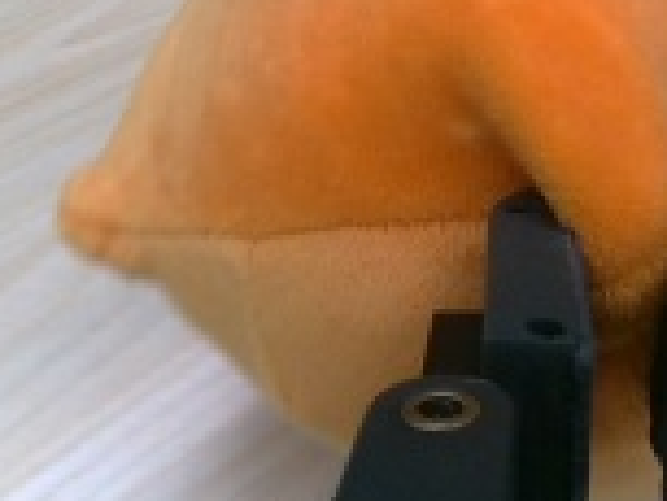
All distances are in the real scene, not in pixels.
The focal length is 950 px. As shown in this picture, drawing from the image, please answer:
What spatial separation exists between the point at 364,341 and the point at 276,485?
0.090m

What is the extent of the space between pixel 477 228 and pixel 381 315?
1.6cm

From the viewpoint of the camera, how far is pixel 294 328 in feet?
0.419

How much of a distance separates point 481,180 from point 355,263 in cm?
2.0

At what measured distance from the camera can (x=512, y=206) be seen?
0.103 m

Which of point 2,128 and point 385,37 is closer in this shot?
point 385,37

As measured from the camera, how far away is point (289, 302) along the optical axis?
12.6 centimetres

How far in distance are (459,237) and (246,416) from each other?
111 mm

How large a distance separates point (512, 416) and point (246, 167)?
0.198 feet

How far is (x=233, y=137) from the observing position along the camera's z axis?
0.121m

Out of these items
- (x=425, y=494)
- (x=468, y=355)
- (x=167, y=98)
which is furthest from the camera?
(x=167, y=98)

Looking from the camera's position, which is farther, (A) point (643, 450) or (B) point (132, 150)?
(B) point (132, 150)

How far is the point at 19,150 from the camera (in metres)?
0.259

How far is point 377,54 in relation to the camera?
10.0 centimetres

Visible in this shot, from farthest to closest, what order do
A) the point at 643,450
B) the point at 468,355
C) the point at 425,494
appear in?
the point at 643,450, the point at 468,355, the point at 425,494

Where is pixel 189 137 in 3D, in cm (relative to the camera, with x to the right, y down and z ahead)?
(-1.8, -1.5, 13.2)

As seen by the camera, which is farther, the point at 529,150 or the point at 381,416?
the point at 529,150

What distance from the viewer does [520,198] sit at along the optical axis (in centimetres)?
10.6

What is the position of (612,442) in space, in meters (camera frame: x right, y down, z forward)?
(0.034, 0.023, 0.111)

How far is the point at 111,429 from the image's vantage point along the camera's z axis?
215mm

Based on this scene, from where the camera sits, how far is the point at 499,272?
0.087 m

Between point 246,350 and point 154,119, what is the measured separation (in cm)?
3.8

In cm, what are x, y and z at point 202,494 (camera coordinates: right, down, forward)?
(-2.5, 5.0, 20.4)
